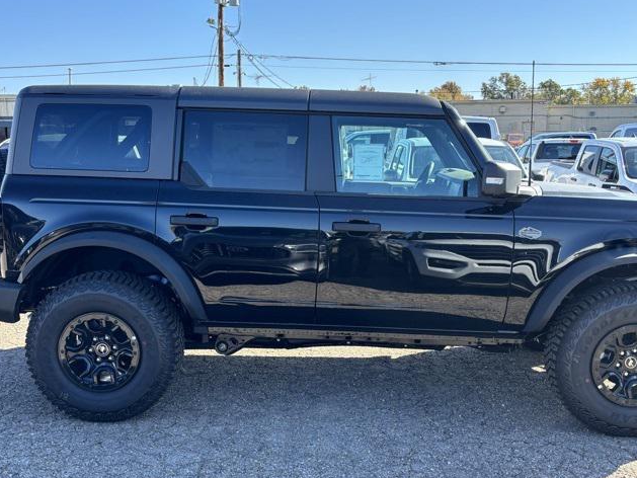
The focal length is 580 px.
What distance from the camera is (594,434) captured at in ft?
11.5

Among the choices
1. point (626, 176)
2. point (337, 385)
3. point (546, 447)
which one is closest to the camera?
point (546, 447)

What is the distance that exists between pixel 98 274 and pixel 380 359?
90.2 inches

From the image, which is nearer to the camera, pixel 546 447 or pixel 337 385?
pixel 546 447

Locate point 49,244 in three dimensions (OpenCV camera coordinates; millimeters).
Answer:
(-1596, 33, 3427)

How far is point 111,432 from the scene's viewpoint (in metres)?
3.49

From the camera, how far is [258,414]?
12.2 ft

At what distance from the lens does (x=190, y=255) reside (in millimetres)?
3422

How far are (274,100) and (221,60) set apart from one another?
26201 mm

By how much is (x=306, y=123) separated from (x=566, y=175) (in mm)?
8496

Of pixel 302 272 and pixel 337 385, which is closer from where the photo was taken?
pixel 302 272

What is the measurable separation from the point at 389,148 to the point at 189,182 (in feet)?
4.11

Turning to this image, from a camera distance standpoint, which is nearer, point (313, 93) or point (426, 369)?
point (313, 93)

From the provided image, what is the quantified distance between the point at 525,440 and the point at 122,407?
2.44m

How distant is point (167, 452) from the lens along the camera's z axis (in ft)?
10.7

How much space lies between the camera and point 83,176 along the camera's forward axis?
3.52m

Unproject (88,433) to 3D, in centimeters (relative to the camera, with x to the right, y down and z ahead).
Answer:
(-138, 117, 347)

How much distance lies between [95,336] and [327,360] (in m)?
1.87

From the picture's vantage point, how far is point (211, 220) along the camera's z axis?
11.1 feet

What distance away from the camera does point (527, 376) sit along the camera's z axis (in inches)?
173

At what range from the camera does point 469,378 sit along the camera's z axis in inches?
171

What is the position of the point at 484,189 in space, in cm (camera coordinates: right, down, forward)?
(95, -28, 331)

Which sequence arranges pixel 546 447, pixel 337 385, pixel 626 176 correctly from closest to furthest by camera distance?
1. pixel 546 447
2. pixel 337 385
3. pixel 626 176
